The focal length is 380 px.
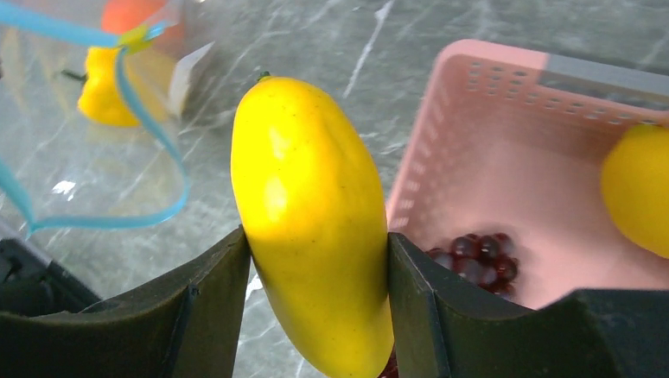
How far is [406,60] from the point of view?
340mm

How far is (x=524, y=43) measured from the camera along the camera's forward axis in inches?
12.20

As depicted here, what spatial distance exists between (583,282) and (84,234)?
0.527 m

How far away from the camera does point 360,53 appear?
1.158 ft

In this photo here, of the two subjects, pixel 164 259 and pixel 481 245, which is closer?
pixel 481 245

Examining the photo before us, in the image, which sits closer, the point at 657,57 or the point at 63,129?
the point at 657,57

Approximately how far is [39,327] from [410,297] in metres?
0.080

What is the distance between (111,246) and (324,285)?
1.355 feet

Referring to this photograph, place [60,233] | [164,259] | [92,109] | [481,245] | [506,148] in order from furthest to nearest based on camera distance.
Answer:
[60,233], [164,259], [92,109], [506,148], [481,245]

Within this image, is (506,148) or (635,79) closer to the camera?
(635,79)

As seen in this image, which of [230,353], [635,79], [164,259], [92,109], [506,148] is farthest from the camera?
[164,259]

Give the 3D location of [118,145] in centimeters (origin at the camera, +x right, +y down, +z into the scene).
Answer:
(-25.4, -5.1, 44.1)

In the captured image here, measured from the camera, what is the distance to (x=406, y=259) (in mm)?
108

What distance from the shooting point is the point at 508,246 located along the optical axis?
0.288m

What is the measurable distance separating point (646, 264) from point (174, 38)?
1.619 ft

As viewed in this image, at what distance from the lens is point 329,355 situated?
0.435 feet

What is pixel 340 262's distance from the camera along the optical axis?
0.121 meters

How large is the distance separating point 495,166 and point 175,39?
1.189 ft

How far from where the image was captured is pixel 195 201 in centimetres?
40.5

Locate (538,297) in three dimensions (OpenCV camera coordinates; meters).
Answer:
(0.164, 0.087, 0.298)

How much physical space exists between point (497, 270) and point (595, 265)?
0.273ft

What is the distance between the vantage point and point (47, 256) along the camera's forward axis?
1.548ft

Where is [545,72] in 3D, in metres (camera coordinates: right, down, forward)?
(0.131, -0.072, 0.230)
